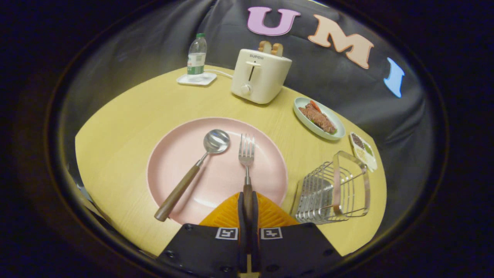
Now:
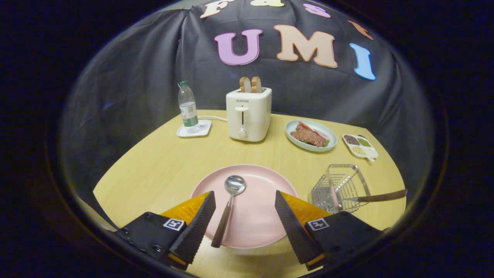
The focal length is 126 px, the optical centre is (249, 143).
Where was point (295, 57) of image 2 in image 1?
[328, 44]
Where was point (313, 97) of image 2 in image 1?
[333, 86]
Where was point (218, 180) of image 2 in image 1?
[199, 131]
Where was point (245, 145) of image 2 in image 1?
[245, 104]
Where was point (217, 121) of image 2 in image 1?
[224, 76]
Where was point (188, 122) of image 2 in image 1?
[192, 70]
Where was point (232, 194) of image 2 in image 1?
[208, 151]
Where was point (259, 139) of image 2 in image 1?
[263, 102]
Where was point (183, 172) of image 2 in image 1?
[165, 118]
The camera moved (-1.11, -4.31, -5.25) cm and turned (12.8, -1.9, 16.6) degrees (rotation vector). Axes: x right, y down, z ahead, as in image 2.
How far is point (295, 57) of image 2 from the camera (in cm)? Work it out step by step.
In image 1: (328, 44)
Lens distortion: too large to triangulate
Depth ≈ 47.6 cm
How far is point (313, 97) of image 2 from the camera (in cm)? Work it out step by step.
In image 1: (333, 86)
Lens distortion: too large to triangulate
Depth ≈ 59.3 cm
